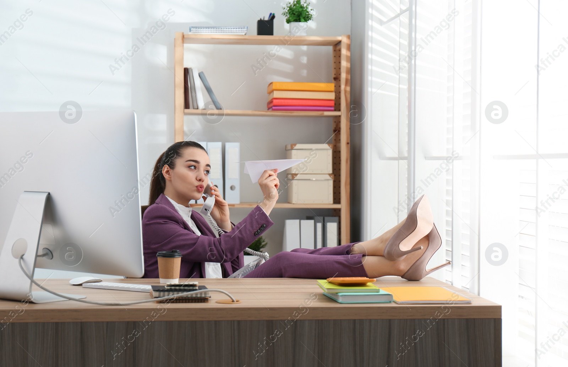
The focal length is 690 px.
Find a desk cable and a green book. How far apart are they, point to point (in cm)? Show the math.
Desk cable: at (116, 304), depth ~ 192.0 cm
Green book: at (361, 297), depth ~ 196.0 cm
Offset in the image plane ~ 68.5 cm
Depth offset = 196.0 - 192.0 = 4.0 cm
Distance = sqrt(offset in the image plane**2 + depth offset**2) = sqrt(68.5**2 + 4.0**2) = 68.6 cm
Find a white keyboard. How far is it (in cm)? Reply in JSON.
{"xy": [119, 286], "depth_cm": 215.4}
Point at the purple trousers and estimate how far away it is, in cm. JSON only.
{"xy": [312, 263], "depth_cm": 240.9}
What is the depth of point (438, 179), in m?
3.271
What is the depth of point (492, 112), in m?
2.712
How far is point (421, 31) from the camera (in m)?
3.391
